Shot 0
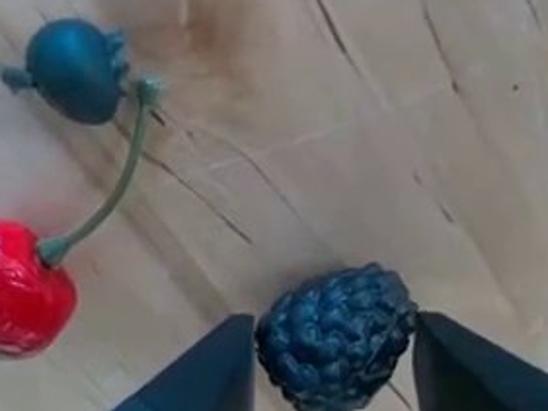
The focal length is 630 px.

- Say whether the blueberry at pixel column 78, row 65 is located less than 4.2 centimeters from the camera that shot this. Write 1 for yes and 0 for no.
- 0
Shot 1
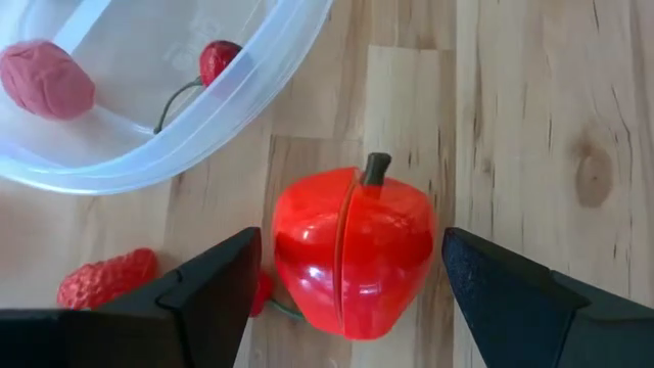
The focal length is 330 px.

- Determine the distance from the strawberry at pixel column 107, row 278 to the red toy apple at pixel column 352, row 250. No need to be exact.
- distance from the strawberry at pixel column 107, row 278 to the red toy apple at pixel column 352, row 250 is roughly 9 centimeters
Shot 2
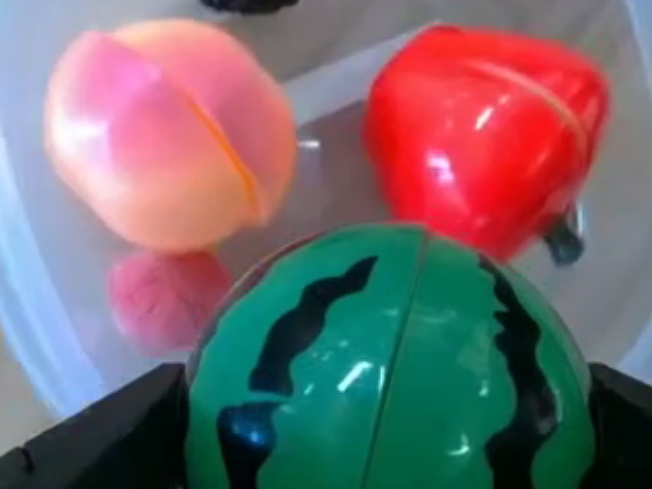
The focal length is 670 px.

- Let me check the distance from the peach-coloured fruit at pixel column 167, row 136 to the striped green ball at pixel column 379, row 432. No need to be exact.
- Straight-line distance, the peach-coloured fruit at pixel column 167, row 136 to the striped green ball at pixel column 379, row 432: 8 centimeters.
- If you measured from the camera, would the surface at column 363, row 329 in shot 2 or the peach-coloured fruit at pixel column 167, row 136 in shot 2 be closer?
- Looking at the surface at column 363, row 329 in shot 2 and the peach-coloured fruit at pixel column 167, row 136 in shot 2, the camera sits closer to the surface at column 363, row 329 in shot 2.
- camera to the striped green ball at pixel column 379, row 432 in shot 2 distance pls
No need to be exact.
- The striped green ball at pixel column 379, row 432 in shot 2 is at a depth of 8 centimeters.
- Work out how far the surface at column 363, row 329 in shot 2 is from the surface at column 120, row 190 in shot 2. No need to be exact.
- A string stretched from the surface at column 363, row 329 in shot 2 to the surface at column 120, row 190 in shot 2 would measure 8 centimeters.
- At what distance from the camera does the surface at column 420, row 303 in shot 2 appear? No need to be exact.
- The picture puts the surface at column 420, row 303 in shot 2 at a depth of 8 centimeters.
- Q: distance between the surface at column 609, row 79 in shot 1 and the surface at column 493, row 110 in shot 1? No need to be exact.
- Between the surface at column 609, row 79 in shot 1 and the surface at column 493, row 110 in shot 1, the distance is 6 centimeters.
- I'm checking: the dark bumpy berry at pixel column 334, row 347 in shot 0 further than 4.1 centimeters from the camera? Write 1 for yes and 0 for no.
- 1
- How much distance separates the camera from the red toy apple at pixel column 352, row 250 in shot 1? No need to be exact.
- Measured from the camera, the red toy apple at pixel column 352, row 250 in shot 1 is 10 centimeters away.
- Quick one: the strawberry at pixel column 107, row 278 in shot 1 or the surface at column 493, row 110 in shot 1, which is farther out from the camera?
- Of the two, the surface at column 493, row 110 in shot 1 and the strawberry at pixel column 107, row 278 in shot 1, the farther is the surface at column 493, row 110 in shot 1.
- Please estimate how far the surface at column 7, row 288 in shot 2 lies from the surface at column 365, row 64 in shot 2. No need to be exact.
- The distance separating the surface at column 7, row 288 in shot 2 and the surface at column 365, row 64 in shot 2 is roughly 12 centimeters.
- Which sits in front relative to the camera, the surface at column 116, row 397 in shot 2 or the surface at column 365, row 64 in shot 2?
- Between the surface at column 116, row 397 in shot 2 and the surface at column 365, row 64 in shot 2, the lens is nearest to the surface at column 116, row 397 in shot 2.
